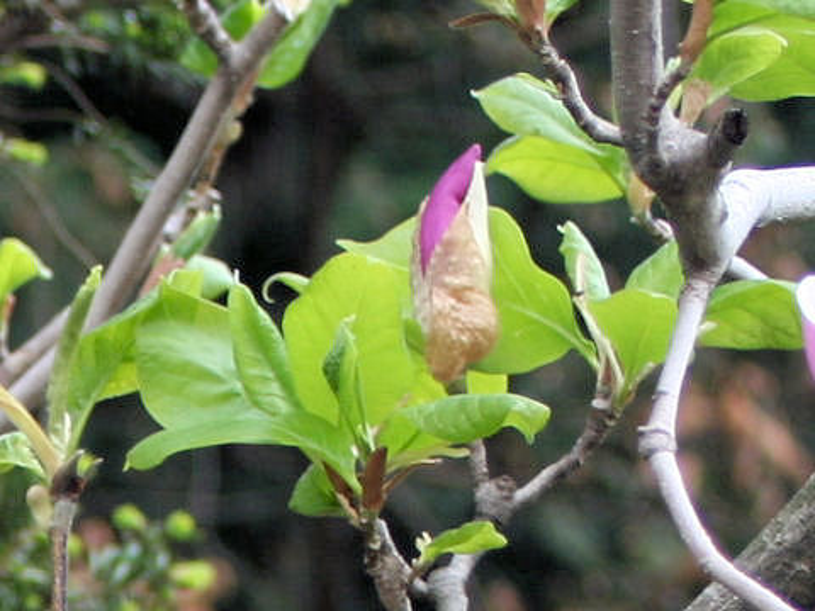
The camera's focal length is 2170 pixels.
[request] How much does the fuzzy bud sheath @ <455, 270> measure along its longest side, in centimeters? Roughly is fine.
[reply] Somewhere around 6 centimeters.
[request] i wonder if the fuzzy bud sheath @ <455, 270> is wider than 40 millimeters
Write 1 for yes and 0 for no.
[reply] 0
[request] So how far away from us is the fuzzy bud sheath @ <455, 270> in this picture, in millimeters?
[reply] About 569 millimeters from the camera.
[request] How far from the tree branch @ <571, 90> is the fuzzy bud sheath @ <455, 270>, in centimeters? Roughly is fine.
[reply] approx 6 centimeters
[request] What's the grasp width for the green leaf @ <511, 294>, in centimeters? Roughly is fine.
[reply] Around 4 centimeters across.
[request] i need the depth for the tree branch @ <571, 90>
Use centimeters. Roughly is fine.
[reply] 55 centimeters, roughly.
